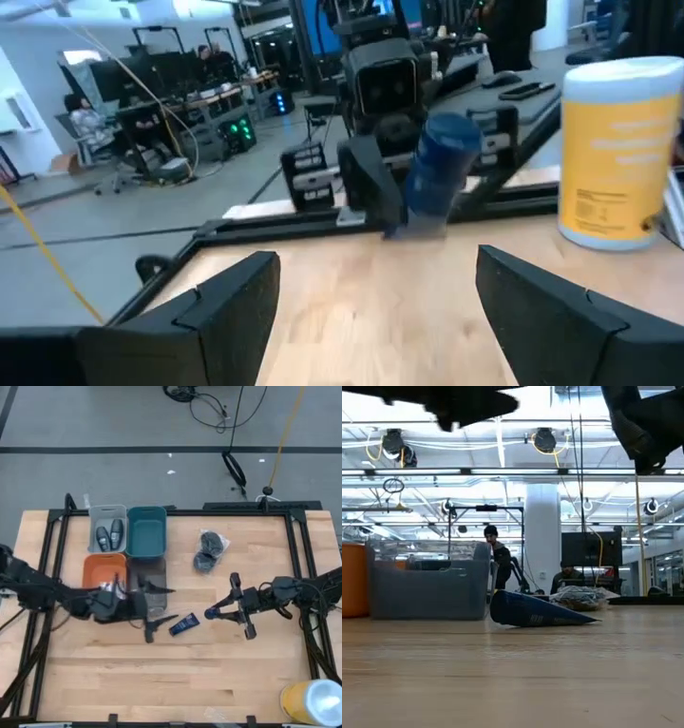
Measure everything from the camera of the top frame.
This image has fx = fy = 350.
<question>Compute the depth of pixel (38, 260) in camera coordinates. Roughly is fine.</question>
<answer>approximately 10 feet</answer>
<question>What distance separates pixel (552, 182) from the camera? Roughly is fine.</question>
<answer>approximately 2 feet</answer>
<question>How far does pixel (120, 104) lie from the point of view of this shot? Roughly is fine.</question>
<answer>approximately 13 feet</answer>
<question>Depth reading at pixel (72, 268)? Roughly is fine.</question>
<answer>approximately 9 feet</answer>
<question>Guess how far pixel (207, 31) is from the lens. Roughly is fine.</question>
<answer>approximately 17 feet</answer>
<question>Pixel (466, 161) vs pixel (520, 356): is the first one nearer the camera?</question>
<answer>no</answer>
